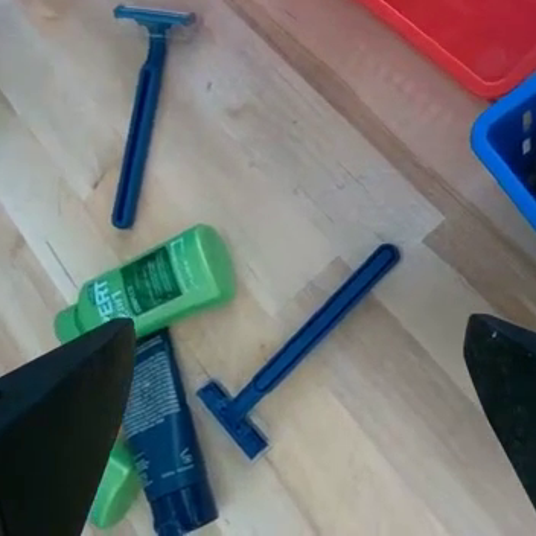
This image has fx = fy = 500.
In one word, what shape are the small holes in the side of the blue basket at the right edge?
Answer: Square
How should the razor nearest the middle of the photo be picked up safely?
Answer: Grip it by its long handle and keep clear of the blade at the head.
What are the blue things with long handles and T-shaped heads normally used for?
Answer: Shaving hair
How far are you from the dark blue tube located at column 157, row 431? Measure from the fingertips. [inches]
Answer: about 6.0 in
